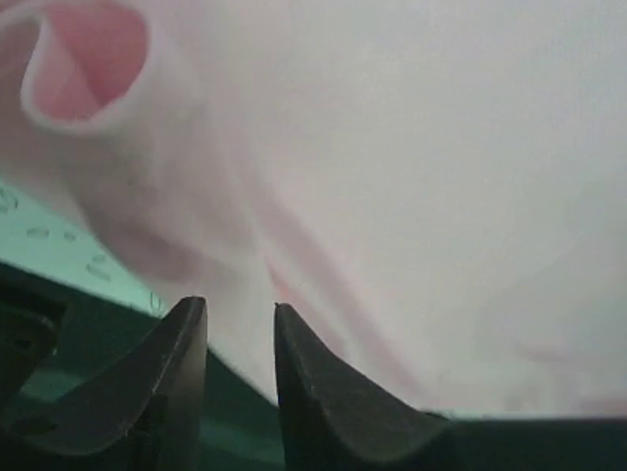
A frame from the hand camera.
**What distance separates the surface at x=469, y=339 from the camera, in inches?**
10.0 in

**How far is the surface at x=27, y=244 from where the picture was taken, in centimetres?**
17.5 cm

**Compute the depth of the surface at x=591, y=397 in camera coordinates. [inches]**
11.7 in

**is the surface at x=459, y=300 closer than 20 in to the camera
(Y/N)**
Y

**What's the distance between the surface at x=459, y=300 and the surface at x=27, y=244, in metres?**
0.152 m

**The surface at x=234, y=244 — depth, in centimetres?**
16.4 cm

